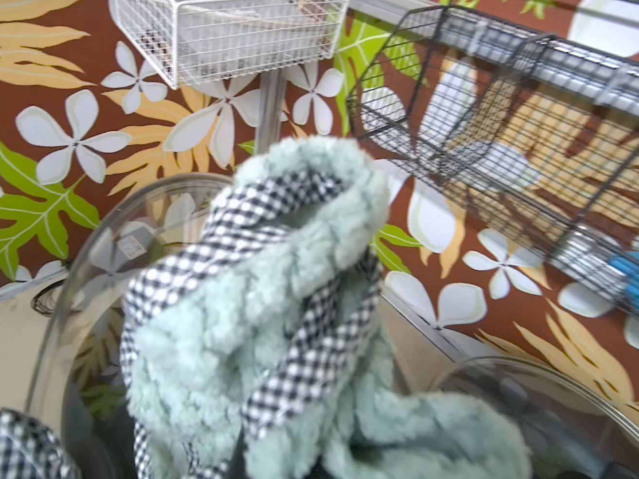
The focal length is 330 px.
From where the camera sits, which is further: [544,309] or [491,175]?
[544,309]

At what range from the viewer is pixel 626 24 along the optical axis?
0.336 meters

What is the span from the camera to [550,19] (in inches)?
14.39

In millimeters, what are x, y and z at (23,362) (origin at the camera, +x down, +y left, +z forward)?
(153, 395, 388)

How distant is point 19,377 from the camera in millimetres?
376

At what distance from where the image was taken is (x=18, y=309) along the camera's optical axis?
42.9 centimetres

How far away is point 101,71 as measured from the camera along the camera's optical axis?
0.411 meters

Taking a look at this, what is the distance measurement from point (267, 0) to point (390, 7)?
7.39 inches

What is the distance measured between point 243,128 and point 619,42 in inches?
21.62

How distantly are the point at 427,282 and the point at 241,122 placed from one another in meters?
0.457

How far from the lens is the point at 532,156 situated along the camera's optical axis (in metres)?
0.423

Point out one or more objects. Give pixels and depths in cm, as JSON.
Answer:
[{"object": "cloth", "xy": [260, 317], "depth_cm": 6.0}]

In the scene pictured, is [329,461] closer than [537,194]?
Yes

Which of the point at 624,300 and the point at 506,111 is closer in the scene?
the point at 624,300

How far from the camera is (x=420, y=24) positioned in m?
0.423

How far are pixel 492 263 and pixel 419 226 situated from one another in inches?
4.40

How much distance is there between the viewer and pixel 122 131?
481 millimetres

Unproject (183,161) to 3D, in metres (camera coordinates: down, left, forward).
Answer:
(-0.142, 0.266, 0.607)
